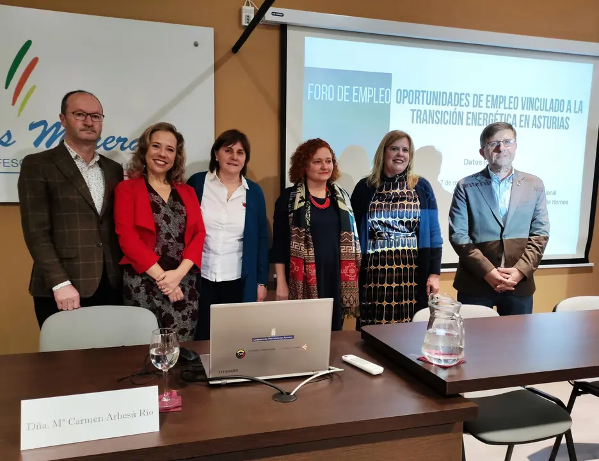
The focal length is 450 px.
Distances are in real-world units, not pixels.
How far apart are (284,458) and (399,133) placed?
2123 mm

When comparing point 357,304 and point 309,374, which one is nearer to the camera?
point 309,374

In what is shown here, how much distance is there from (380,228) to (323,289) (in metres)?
0.50

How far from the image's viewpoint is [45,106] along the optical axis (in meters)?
2.60

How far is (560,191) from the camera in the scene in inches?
145

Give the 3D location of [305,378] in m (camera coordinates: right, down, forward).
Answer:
(0.02, 0.43, 1.32)

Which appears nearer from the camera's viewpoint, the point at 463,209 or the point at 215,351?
the point at 215,351

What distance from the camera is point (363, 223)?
2744mm

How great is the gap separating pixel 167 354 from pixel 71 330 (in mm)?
764

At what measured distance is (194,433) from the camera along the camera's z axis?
39.9 inches

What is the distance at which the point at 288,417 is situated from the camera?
1087 millimetres

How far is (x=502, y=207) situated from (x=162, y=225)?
2.25 metres

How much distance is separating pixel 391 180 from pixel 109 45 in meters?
1.85

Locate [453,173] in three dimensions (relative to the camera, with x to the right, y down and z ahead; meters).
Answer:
(1.16, -0.43, 3.41)

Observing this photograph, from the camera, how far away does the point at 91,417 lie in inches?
39.5

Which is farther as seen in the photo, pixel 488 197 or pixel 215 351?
pixel 488 197

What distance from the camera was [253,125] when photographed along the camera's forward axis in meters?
2.97

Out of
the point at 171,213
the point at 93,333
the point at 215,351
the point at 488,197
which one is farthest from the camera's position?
the point at 488,197

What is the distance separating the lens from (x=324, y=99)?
3.07 m

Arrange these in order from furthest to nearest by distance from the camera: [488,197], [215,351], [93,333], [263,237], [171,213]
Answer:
[488,197]
[263,237]
[171,213]
[93,333]
[215,351]

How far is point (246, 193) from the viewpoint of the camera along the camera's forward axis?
2.57m

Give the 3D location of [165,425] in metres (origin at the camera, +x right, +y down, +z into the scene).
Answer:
(-0.31, 0.45, 1.05)

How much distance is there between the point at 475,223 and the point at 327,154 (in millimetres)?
1211
